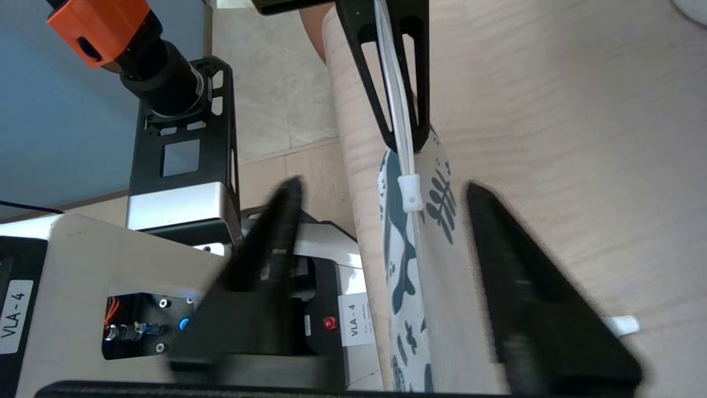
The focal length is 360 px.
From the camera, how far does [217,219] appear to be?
47.6 centimetres

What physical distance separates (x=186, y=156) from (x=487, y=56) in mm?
438

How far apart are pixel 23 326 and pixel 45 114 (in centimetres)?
95.4

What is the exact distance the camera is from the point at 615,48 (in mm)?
274

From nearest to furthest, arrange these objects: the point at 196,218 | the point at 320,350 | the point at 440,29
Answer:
the point at 440,29, the point at 196,218, the point at 320,350

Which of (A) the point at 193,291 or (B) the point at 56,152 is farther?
(B) the point at 56,152

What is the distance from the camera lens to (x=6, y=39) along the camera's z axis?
695 millimetres

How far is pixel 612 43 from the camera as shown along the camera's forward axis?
0.277 meters

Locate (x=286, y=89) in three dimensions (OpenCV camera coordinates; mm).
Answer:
(-275, -437, 1391)

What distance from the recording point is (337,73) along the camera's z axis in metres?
0.330

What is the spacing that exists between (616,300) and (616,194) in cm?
7.0

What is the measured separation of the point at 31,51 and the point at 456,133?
3.015 feet

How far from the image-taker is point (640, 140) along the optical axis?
9.58 inches

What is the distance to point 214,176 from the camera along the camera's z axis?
500 mm

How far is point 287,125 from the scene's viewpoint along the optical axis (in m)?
1.318

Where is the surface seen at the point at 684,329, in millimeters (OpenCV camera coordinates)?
(184, 72, 197)

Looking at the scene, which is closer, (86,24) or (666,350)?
(666,350)

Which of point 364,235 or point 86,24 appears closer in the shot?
point 364,235

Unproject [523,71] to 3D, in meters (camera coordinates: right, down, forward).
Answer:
(0.135, -0.104, 0.284)

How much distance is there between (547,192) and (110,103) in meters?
1.043

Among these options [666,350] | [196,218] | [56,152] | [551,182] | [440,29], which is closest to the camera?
[666,350]

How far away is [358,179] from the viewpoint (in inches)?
11.02

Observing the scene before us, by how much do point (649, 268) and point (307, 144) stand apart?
1133 millimetres
